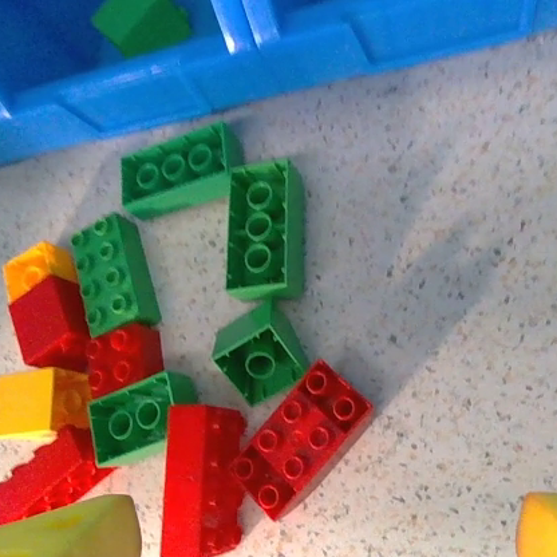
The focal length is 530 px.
Suppose an object were set at the exact midpoint of the red lego located at column 322, row 415 and the green brick located at column 117, row 287. Would it show up left of the red lego located at column 322, row 415 in the image?
yes
If a box is put right beside the green brick located at column 117, row 287 on its right-hand side in the picture, is it horizontally closer to the red lego located at column 322, row 415 than the green brick located at column 117, row 287 is?
yes
